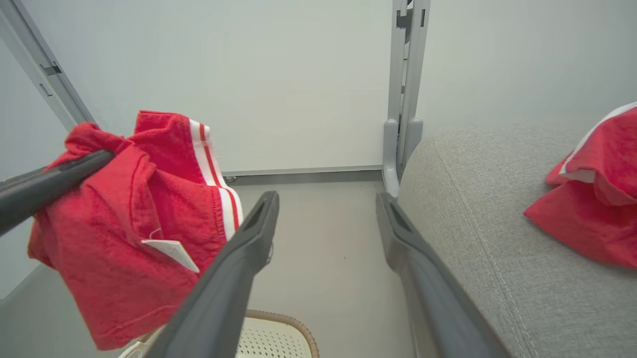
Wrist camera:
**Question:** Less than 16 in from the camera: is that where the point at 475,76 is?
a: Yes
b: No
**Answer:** b

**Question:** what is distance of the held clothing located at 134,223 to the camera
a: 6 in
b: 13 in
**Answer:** a

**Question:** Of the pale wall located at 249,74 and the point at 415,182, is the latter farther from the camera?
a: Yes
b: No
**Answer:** b

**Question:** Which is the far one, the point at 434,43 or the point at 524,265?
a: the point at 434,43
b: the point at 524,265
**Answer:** a

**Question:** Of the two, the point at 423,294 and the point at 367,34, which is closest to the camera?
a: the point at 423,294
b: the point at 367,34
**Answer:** a

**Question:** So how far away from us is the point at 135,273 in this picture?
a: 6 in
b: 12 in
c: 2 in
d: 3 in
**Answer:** a

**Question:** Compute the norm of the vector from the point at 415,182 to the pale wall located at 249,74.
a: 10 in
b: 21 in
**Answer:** b

